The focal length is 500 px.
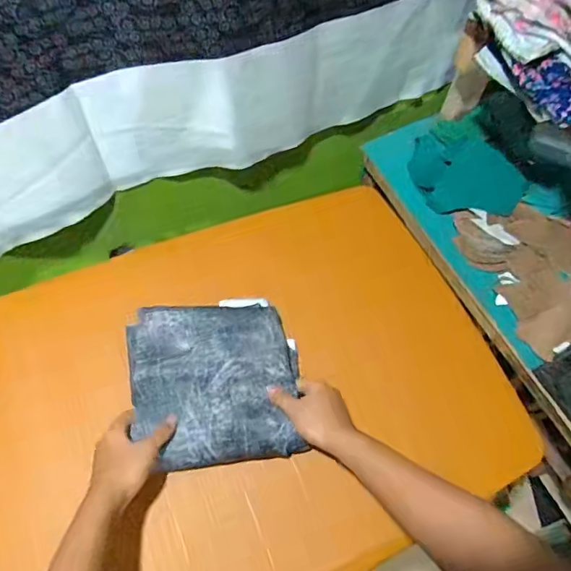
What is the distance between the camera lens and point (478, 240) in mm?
861

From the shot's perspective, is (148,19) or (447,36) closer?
(148,19)

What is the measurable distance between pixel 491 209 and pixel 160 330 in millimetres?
659

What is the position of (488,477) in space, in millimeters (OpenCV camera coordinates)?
(277, 262, 677)

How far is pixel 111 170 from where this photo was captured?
32.45 inches

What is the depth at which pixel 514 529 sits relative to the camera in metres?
0.369

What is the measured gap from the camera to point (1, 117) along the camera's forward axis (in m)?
0.625

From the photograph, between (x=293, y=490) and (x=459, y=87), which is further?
(x=459, y=87)

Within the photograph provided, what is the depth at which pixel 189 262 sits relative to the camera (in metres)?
0.864

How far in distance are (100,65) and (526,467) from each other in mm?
768

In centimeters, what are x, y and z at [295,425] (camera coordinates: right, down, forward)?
(1.2, 15.7, 55.5)

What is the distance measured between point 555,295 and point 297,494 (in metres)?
0.564

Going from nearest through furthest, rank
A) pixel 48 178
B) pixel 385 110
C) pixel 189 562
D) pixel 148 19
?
pixel 189 562
pixel 148 19
pixel 48 178
pixel 385 110

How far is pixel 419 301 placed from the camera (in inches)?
29.47

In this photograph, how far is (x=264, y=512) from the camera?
0.565 m

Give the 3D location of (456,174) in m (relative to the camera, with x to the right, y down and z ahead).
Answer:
(0.328, -0.213, 0.951)

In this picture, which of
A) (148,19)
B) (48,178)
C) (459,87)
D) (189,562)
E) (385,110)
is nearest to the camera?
(189,562)

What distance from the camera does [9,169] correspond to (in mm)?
711

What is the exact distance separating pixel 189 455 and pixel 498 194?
72.5cm

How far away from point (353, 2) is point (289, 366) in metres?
0.544

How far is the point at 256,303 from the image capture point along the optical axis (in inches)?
25.73

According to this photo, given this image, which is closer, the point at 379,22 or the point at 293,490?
the point at 293,490

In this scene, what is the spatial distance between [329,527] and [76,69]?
2.135 ft
